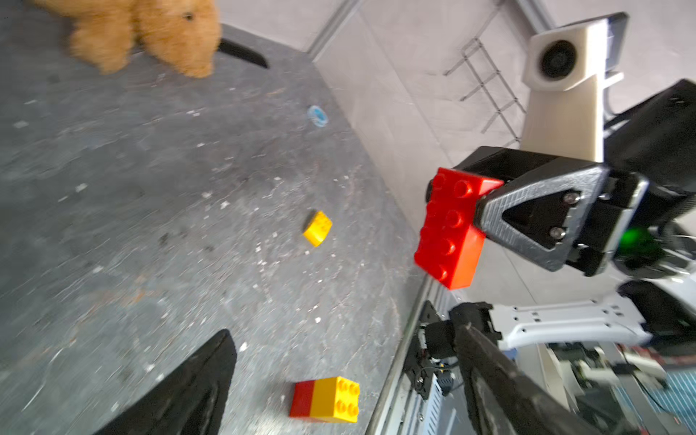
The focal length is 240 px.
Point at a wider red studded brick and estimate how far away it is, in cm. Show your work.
Pixel: (450, 247)
Endpoints: (436, 279), (470, 173)
Size in the image = √((470 - 436)² + (279 - 173)²) = 111 px
Real size ≈ 5.7 cm
Depth = focal length × real size / size in the image = 240 × 5.7 / 111 = 12.3 cm
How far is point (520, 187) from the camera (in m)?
0.12
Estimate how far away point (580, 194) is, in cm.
13.3
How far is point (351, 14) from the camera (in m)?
0.72
